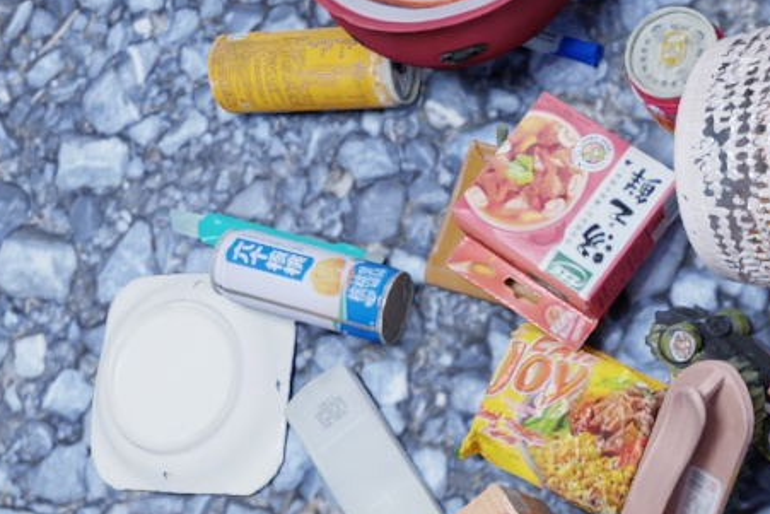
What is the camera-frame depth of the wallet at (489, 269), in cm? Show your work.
Opposite edges: (432, 248), (598, 324)
Real size across the view ≈ 12.4 cm
Size in pixels = √((598 − 432)² + (324 − 248)²) = 183 px
Focal length ≈ 1570 px
Distance from the camera = focal length × real size / size in pixels = 1570 × 12.4 / 183 = 106.4 cm
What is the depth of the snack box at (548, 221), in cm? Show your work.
Opposite edges: (614, 132), (501, 302)
Real size across the view ≈ 13.2 cm
Size in pixels = √((614 − 501)² + (302 − 132)²) = 204 px
Distance from the camera = focal length × real size / size in pixels = 1570 × 13.2 / 204 = 101.6 cm
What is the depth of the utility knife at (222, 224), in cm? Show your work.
Opposite edges: (175, 231), (363, 248)
Real size across the view ≈ 13.7 cm
Size in pixels = √((363 − 175)² + (248 − 231)²) = 189 px
Distance from the camera = focal length × real size / size in pixels = 1570 × 13.7 / 189 = 113.8 cm
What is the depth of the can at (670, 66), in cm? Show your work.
Opposite edges: (702, 13), (649, 114)
Real size across the view ≈ 7.4 cm
Size in pixels = √((702 − 649)² + (114 − 13)²) = 114 px
Distance from the camera = focal length × real size / size in pixels = 1570 × 7.4 / 114 = 101.9 cm
